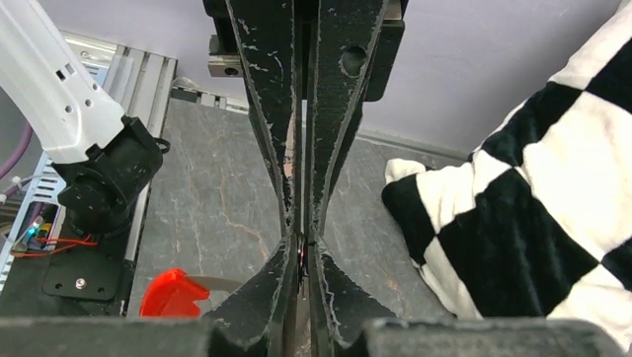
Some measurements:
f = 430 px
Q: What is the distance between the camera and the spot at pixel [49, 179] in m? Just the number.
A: 0.49
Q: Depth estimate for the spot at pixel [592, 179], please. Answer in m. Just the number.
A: 0.49
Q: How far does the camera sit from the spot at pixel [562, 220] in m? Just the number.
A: 0.49
